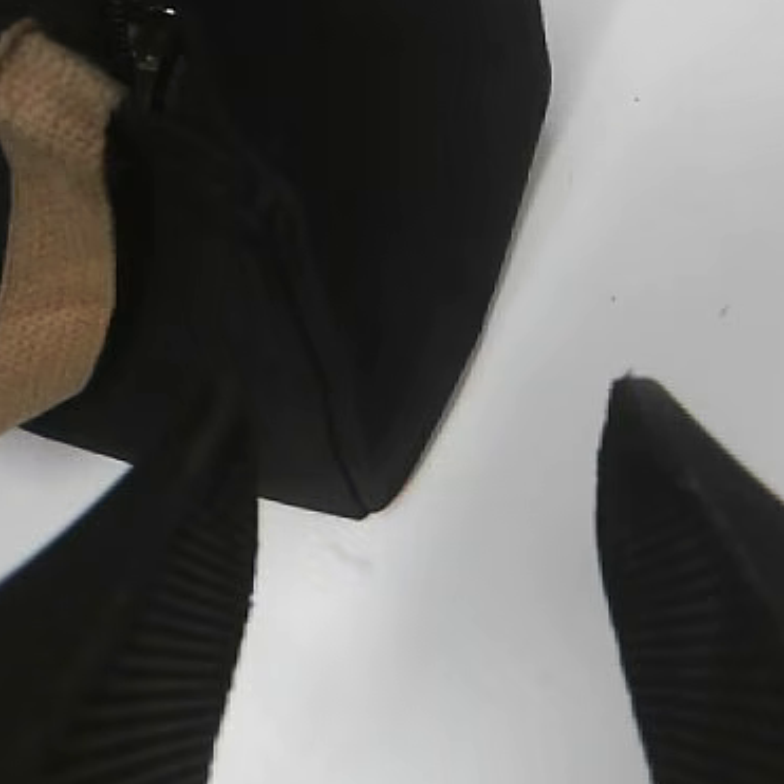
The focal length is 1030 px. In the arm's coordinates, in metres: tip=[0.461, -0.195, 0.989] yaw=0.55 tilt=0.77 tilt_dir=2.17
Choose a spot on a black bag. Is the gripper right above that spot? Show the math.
Black bag: at (237, 26)
Spot straight below the gripper: (455, 564)
Error right in the picture ≈ -0.033 m
Error up in the picture ≈ 0.080 m
Picture right, in the arm's axes = (cos(yaw), sin(yaw)) = (cos(0.55), sin(0.55)) = (0.853, 0.523)
Picture up, in the arm's axes = (-sin(yaw), cos(yaw)) = (-0.523, 0.853)
Move = error right * picture right + error up * picture up = -0.033 * (0.853, 0.523) + 0.080 * (-0.523, 0.853) = (-0.070, 0.051) m
New position = tip + move = (0.461, -0.195) + (-0.070, 0.051) = (0.391, -0.144) m
Length of the move = sqrt((-0.070)^2 + 0.051^2) = 0.087 m
Lined up (within 0.02 m)? 0.087 >= 0.02, so no
